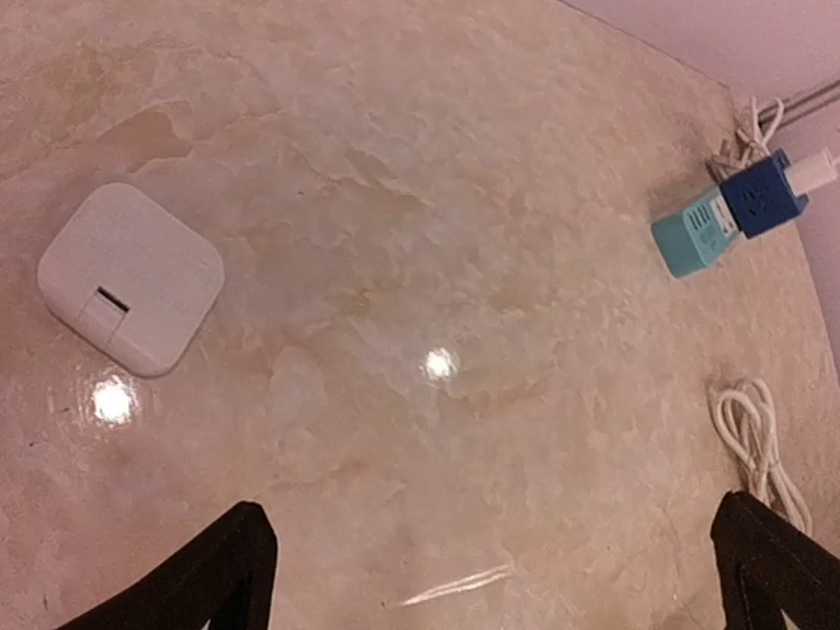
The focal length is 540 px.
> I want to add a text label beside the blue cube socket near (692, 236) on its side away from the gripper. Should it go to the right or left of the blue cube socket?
right
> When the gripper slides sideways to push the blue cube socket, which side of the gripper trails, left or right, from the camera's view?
left
